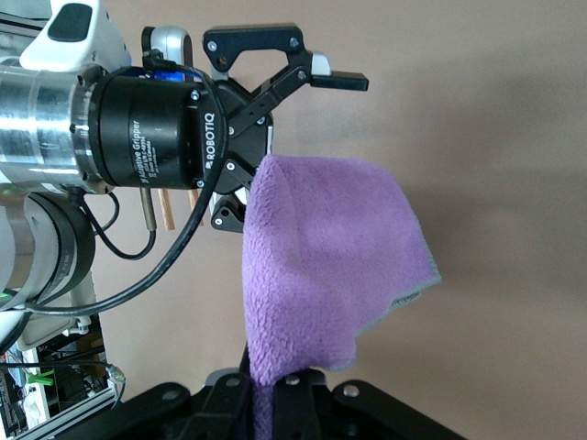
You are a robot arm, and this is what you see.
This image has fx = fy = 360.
Operator: The towel at (321, 257) or pixel (325, 322): which one is farther away from the camera? Use a full sentence.
Robot: Of the towel at (321, 257) and pixel (325, 322), the one farther from the camera is the towel at (321, 257).
Operator: depth of pixel (368, 209)
In mm, please. Use a full sentence.
Robot: The distance from the camera to pixel (368, 209) is 249 mm.
Operator: Pixel (24, 206) — depth (mm)? Use a full sentence.
Robot: The estimated depth of pixel (24, 206) from the camera is 240 mm.
Operator: How much distance separates the camera from pixel (445, 168) (mm)? Use a full sentence.
Robot: The range from the camera to pixel (445, 168) is 407 mm.
Operator: I'd like the distance from the camera to pixel (379, 419). In mm, please. Use a full sentence.
Robot: The distance between the lens and pixel (379, 419) is 95 mm.
